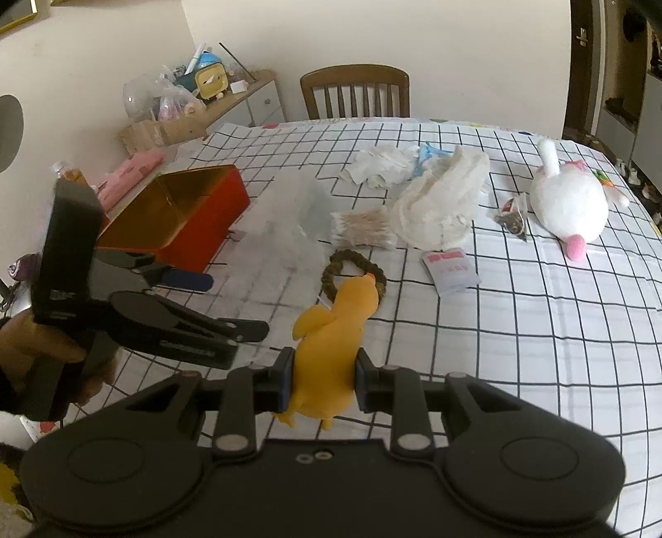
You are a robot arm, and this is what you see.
(1) Give me the depth of point (196,121).
Solution: 0.714 m
(2) Point (300,60): how much farther than point (514,323)?
Solution: 0.792 m
(3) 0.5 m: is point (358,114) farther than that from the camera?
Solution: Yes
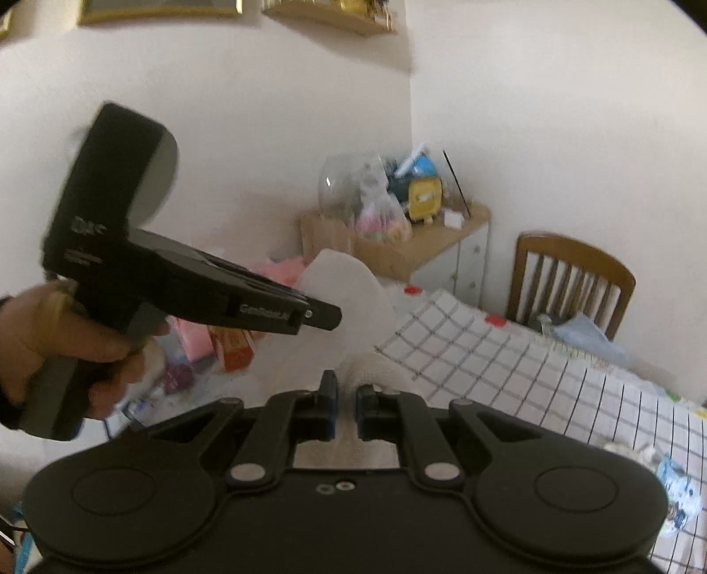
(4) Give me the depth of point (472,185).
Solution: 1.094 m
(5) 2 m: is point (420,243) farther than that from the camera?
Solution: No
